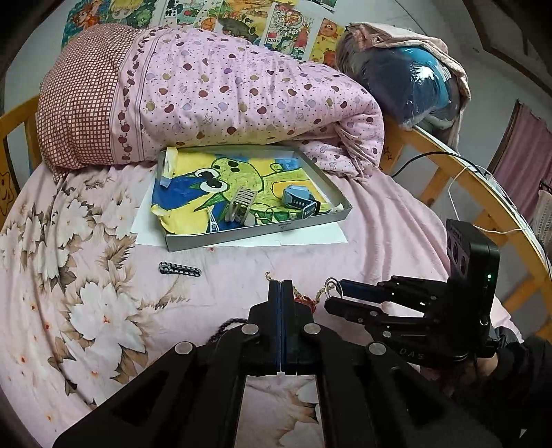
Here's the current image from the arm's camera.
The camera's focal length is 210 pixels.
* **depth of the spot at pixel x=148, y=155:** 0.363 m.
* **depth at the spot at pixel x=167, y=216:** 0.271 m.
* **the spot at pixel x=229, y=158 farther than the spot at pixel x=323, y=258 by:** 0.127 m.
